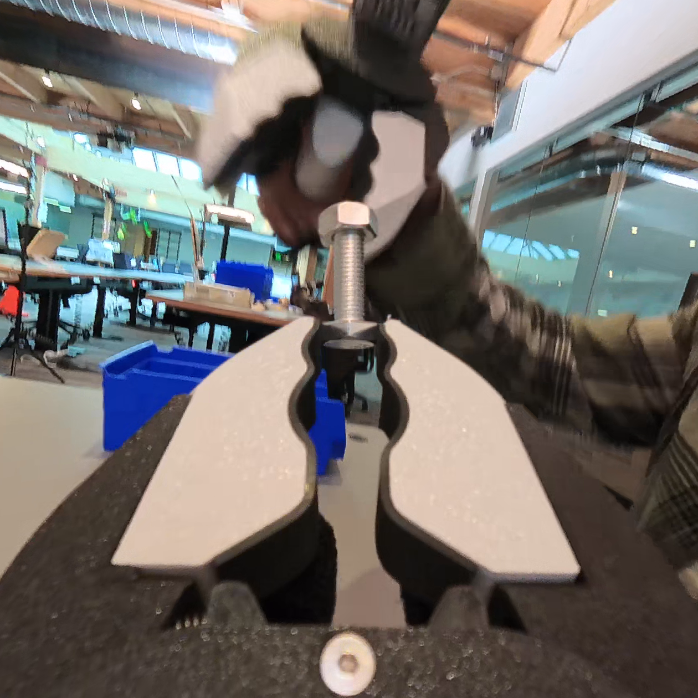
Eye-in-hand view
the surface at x=384, y=242–the surface at x=386, y=270 distance (millimeters) = 157
which farther the surface at x=596, y=360 or the surface at x=562, y=672 = surface at x=596, y=360
lens-to-surface at x=386, y=270 distance (millimeters) = 333
depth of the surface at x=384, y=242 (millimeters) = 177
